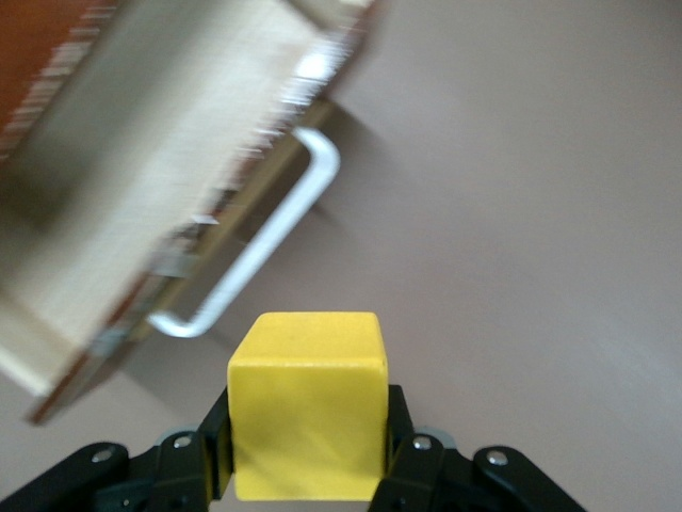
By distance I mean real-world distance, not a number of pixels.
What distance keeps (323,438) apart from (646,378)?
441 mm

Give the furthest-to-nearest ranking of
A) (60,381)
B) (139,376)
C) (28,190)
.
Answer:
(139,376)
(28,190)
(60,381)

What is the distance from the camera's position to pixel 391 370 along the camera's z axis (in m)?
0.430

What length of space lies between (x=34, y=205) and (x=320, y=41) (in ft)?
0.781

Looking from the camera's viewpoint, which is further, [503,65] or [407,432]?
[503,65]

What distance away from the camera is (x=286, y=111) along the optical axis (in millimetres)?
234

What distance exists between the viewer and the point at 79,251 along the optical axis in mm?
306

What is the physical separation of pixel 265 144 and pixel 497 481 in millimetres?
199

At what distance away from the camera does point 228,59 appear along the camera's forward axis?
0.294m

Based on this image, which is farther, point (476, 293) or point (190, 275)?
point (476, 293)

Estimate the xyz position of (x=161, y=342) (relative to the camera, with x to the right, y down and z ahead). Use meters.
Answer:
(-0.193, 0.090, 0.434)

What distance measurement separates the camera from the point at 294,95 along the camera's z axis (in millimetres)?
234

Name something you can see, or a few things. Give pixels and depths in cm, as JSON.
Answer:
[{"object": "block", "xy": [307, 403], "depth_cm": 13.0}, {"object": "handle", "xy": [256, 256], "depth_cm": 27.2}, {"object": "drawer tray", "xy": [160, 160], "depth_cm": 30.0}]

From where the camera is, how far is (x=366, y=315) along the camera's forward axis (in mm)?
180

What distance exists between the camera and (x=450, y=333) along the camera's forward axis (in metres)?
0.427

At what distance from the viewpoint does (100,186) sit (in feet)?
0.987

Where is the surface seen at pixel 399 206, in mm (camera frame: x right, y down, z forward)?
(56, -52, 420)

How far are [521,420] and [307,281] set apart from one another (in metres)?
0.269
